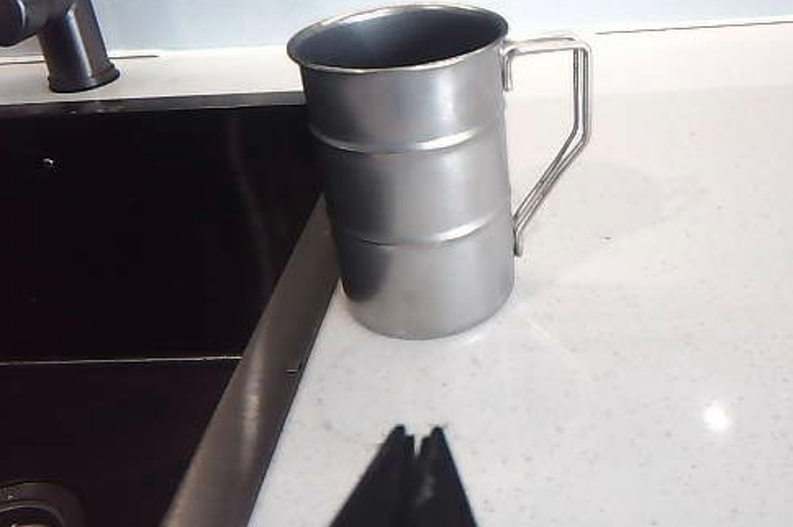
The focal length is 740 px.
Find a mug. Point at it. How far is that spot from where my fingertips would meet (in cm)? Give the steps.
Where the fingertips would meet: pixel (421, 459), depth ≈ 9.6 cm
Mug: pixel (421, 174), depth ≈ 24.2 cm
Forward = object depth − fingertip depth = 24.2 − 9.6 = 14.6 cm
Right of the fingertips ≈ -1.4 cm
Down from the fingertips ≈ -3.6 cm
Distance = √(forward² + right² + down²) = √(14.6² + (-1.4)² + (-3.6)²) = 15.1 cm
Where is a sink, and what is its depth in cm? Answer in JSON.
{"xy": [105, 254], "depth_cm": 50.4}
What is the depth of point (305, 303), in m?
0.291
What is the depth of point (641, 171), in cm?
38.0
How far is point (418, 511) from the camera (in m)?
0.085
